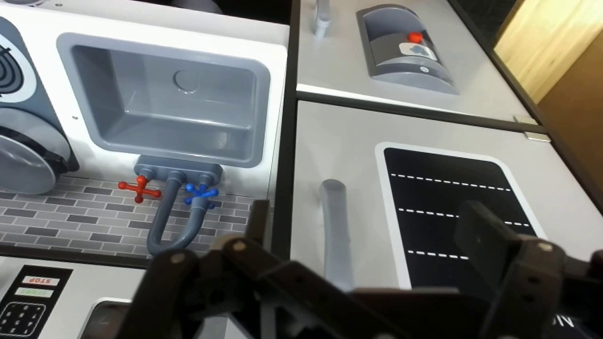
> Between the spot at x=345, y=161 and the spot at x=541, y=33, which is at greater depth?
The spot at x=541, y=33
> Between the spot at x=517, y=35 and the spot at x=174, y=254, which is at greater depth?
The spot at x=517, y=35
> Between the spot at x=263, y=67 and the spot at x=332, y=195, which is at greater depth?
The spot at x=263, y=67
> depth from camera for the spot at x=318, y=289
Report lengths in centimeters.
Approximately 8.8 centimetres
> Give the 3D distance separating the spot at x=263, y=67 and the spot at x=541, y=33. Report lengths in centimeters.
Approximately 47.8 centimetres
